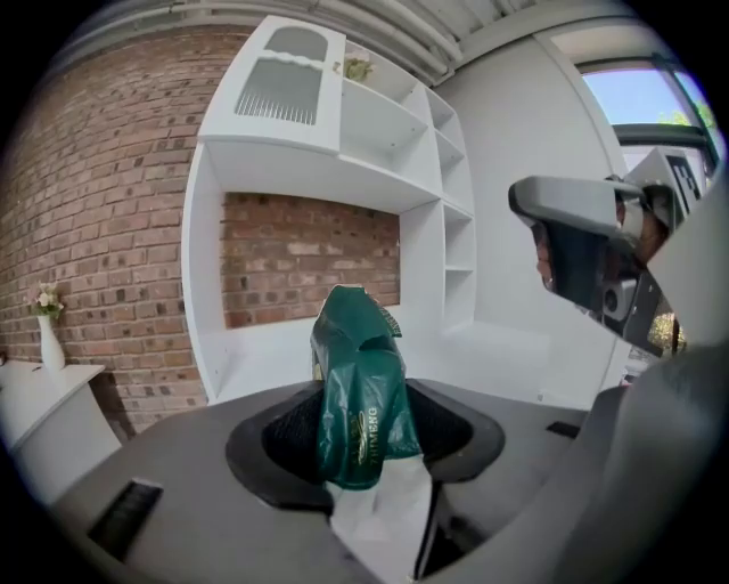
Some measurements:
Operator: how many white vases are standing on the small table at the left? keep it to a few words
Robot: One vase
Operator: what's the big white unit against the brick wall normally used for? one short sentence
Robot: It's used for storing and displaying things on its shelves.
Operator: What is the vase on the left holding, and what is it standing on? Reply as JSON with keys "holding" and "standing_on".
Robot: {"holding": "flowers", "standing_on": "white table"}
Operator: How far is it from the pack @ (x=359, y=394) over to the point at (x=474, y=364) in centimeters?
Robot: approx. 47.4 cm
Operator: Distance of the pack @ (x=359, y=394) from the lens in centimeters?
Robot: approx. 8.4 cm
